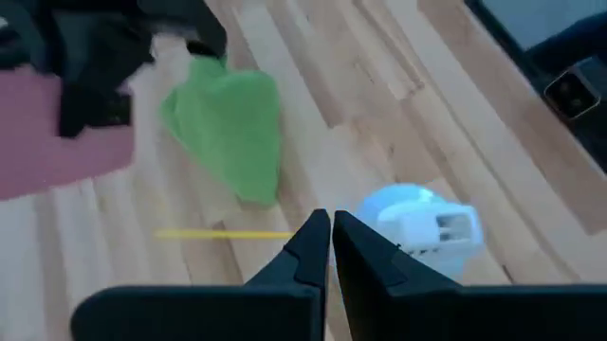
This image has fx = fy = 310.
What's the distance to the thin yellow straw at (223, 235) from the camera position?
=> ~35.6 centimeters.
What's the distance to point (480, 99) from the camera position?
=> ~35.0 centimeters.
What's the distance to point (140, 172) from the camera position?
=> ~39.7 centimeters.
